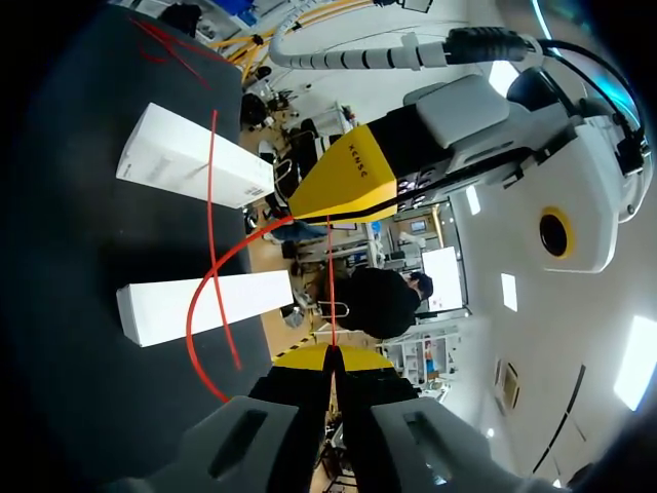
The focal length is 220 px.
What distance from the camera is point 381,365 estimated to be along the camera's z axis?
0.08 meters

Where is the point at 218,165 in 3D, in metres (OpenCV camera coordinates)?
(-0.168, -0.124, 0.265)

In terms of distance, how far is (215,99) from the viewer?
1.238 ft

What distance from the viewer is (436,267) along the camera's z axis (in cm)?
195.7

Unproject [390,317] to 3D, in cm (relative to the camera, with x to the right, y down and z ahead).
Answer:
(35.4, 41.3, 127.8)

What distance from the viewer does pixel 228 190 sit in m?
0.34

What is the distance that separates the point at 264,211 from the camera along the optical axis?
1.71 meters

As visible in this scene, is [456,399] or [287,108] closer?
[287,108]

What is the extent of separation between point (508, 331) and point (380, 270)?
3.19m

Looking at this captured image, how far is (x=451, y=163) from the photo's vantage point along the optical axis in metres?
0.07

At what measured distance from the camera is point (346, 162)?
74 millimetres

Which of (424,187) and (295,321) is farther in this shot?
(295,321)

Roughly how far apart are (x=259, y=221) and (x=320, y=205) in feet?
5.54

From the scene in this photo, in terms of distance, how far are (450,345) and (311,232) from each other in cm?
395.3

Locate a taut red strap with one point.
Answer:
[332,292]

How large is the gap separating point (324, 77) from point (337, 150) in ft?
9.60

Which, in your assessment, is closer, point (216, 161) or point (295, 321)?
point (216, 161)

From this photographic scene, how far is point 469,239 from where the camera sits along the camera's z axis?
4.36 m
